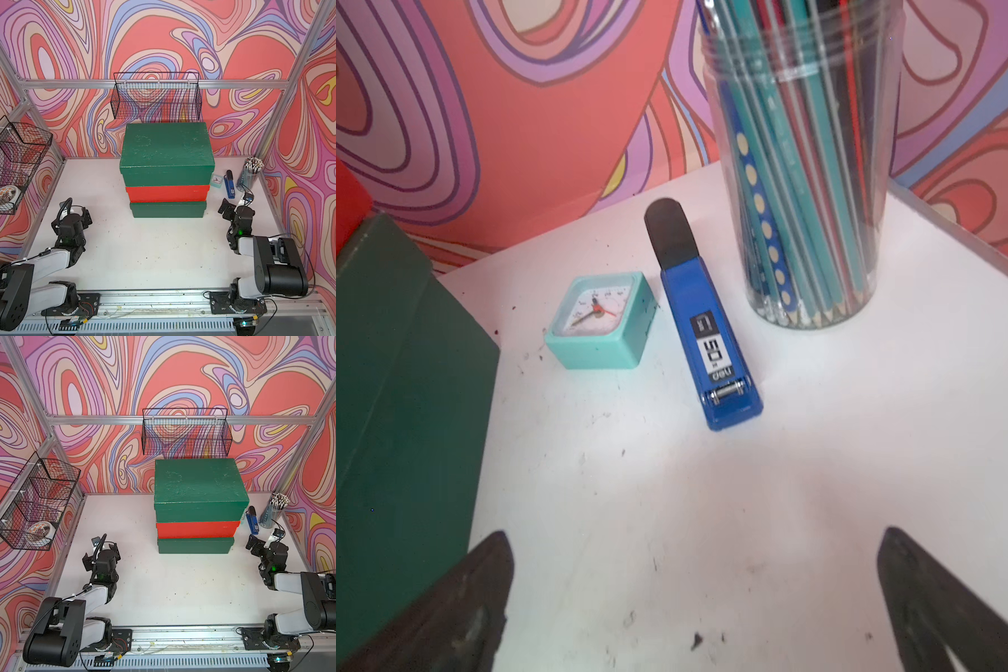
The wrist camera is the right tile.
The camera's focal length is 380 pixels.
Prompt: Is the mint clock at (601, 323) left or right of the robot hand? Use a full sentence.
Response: Measured against the claw, the mint clock at (601, 323) lies left.

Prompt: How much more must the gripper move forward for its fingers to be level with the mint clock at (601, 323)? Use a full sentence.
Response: The mint clock at (601, 323) lies ahead of the gripper tips, along the gripper axis, by 16.3 cm.

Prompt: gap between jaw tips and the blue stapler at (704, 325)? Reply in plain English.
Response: Straight-line range from the fingertips to the blue stapler at (704, 325): 12.5 cm.

